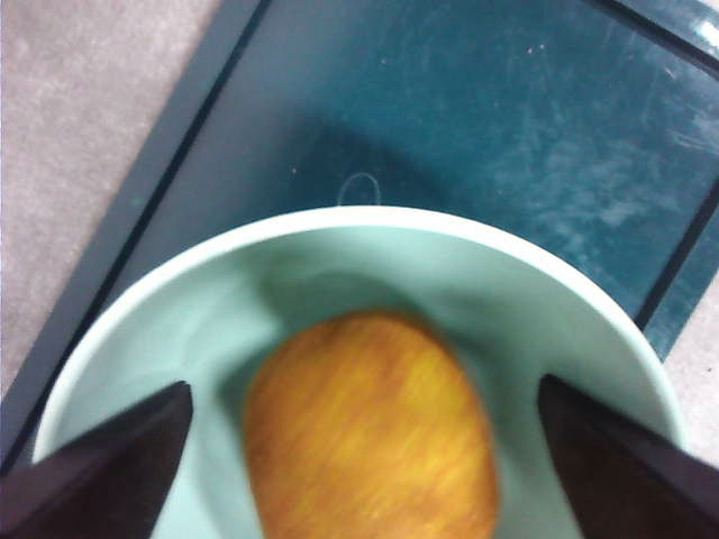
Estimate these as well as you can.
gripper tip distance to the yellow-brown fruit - 16 mm.
